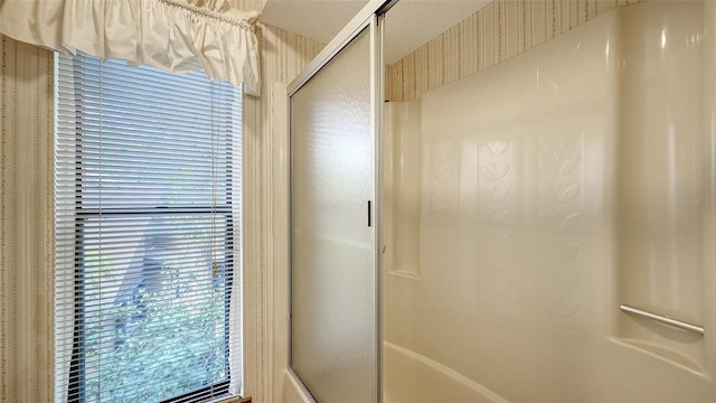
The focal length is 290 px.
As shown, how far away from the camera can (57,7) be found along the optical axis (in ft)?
3.14

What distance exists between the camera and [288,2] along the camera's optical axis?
4.20ft

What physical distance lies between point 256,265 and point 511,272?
3.94 feet

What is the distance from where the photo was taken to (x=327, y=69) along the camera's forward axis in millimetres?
1120

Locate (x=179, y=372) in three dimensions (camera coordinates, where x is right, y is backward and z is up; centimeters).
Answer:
(-77, -123, -74)

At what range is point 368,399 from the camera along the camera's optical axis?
0.86m

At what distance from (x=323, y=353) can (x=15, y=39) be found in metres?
1.53

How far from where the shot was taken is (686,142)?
0.88 metres

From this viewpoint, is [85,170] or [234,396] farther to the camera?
[234,396]

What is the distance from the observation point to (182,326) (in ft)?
4.06

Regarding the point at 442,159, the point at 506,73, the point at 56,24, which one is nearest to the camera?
the point at 56,24

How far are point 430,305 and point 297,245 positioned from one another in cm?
86

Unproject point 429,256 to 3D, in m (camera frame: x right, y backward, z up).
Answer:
(0.42, -1.68, -0.32)

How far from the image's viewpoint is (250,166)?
139 cm

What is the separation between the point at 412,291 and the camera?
5.81 feet

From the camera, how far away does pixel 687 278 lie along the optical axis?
89cm

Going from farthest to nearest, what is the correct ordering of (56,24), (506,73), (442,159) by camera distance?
(442,159)
(506,73)
(56,24)

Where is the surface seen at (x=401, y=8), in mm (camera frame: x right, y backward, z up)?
(203, -1353, 911)

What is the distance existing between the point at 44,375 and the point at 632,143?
219 centimetres

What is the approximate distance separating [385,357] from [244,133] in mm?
1561

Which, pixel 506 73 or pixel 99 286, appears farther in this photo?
pixel 506 73

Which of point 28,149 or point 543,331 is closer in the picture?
point 28,149

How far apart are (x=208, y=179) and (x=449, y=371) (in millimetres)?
1558
